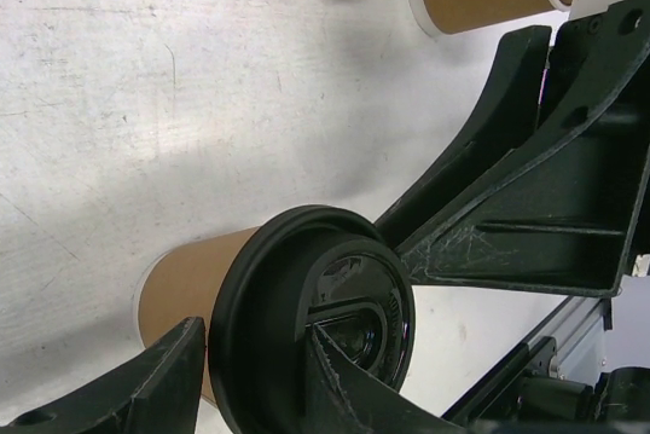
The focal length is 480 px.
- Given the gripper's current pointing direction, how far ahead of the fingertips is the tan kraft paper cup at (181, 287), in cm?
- 3.1 cm
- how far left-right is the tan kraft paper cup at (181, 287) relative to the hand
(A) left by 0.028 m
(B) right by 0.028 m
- A
